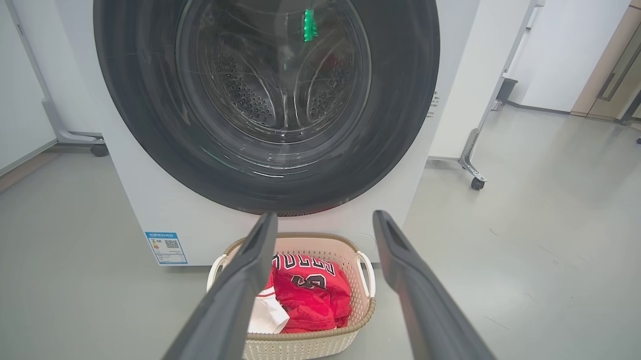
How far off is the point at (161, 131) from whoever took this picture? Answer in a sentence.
The estimated depth of the point at (161, 131) from the camera is 37.3 cm.
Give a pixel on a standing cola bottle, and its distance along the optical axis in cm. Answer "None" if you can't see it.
None
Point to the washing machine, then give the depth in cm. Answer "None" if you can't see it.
(150, 214), 48.1 cm
